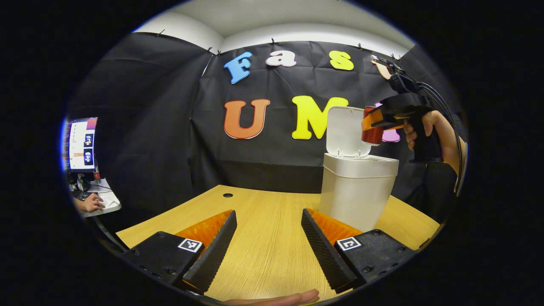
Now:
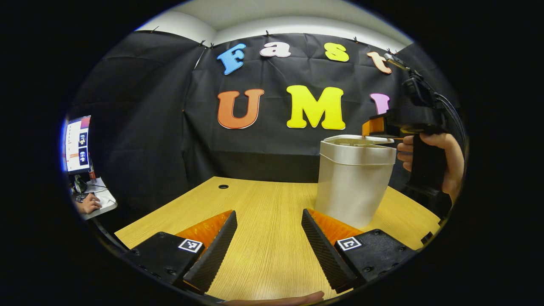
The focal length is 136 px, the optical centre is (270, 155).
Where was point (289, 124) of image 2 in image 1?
[294, 135]
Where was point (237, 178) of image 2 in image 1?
[242, 187]
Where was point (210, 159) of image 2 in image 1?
[215, 168]
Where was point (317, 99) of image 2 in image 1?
[322, 110]
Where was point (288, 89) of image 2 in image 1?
[293, 99]
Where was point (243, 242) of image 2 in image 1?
[244, 250]
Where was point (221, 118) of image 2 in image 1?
[227, 128]
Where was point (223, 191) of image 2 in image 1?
[227, 199]
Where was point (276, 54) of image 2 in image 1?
[281, 63]
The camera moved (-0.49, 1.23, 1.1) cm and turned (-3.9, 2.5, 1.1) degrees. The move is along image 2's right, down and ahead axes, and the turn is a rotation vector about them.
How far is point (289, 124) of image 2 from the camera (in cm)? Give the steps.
Same point in image 1: (294, 135)
Lens distortion: too large to triangulate
Estimated depth ~ 71.4 cm
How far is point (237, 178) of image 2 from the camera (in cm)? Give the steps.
Same point in image 1: (242, 187)
Lens distortion: small
With the camera's turn undone = (242, 187) rotated by (3.9, -2.5, -1.1) degrees = (237, 178)
Parallax in x = 237 - 237 = 0 px, too small to triangulate
Estimated depth ~ 77.8 cm
